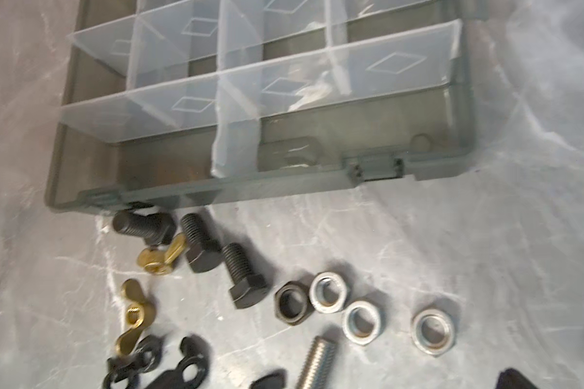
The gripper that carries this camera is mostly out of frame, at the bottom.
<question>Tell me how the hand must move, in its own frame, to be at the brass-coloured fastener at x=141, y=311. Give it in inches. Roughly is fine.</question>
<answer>left by 6; down by 4; forward by 5</answer>
